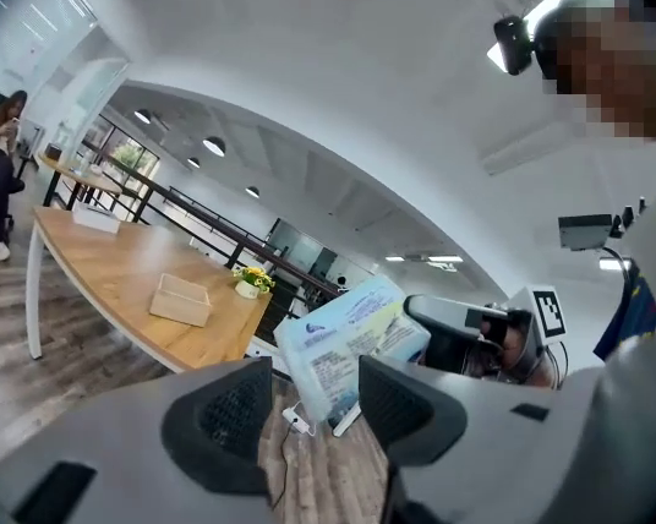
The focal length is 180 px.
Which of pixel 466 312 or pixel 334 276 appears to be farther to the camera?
pixel 334 276

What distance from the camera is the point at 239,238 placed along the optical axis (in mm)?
1552

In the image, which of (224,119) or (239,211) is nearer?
(224,119)

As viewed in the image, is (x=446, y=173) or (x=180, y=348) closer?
(x=180, y=348)

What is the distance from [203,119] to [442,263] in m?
7.24

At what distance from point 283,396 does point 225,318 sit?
3.980 feet

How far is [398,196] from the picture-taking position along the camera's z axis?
1.77m

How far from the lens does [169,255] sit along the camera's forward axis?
2.466 feet

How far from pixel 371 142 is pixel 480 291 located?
470.4 cm

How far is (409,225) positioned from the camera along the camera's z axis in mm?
4808

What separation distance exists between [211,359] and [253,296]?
1.940ft

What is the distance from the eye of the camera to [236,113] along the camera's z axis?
159.6 centimetres

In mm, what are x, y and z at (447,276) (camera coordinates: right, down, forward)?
(3649, 404, 5130)

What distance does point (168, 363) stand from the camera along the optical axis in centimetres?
30.5

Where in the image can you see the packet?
(343, 343)

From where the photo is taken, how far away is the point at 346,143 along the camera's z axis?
1655mm

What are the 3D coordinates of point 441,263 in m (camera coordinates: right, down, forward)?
(2.827, 0.028, 4.246)

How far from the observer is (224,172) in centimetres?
579.9
